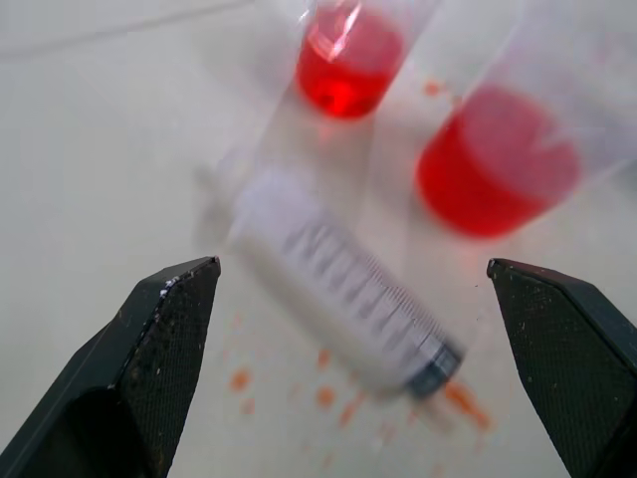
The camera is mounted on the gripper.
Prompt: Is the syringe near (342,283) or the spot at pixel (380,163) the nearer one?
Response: the syringe near (342,283)

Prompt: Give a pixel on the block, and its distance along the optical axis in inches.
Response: block not visible

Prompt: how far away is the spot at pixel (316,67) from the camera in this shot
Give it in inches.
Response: 9.1 inches

